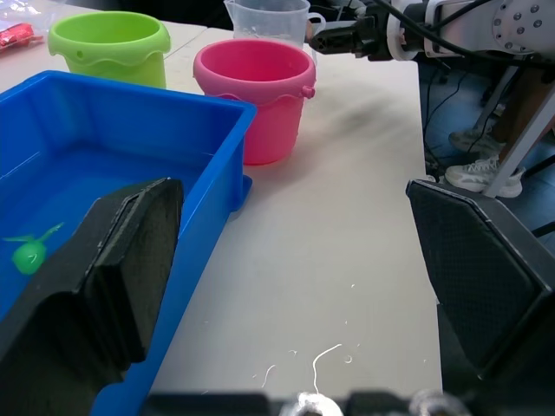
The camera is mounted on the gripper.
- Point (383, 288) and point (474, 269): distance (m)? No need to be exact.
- About 0.19 metres.
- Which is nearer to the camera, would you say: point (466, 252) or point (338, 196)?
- Point (466, 252).
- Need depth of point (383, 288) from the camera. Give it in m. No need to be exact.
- About 0.25 metres.
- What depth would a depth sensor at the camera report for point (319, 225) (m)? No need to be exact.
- About 0.29 metres.
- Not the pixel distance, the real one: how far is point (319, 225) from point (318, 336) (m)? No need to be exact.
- About 0.10 metres.
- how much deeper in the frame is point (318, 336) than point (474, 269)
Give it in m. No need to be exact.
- About 0.15 metres.
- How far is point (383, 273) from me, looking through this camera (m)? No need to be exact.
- About 0.26 metres.
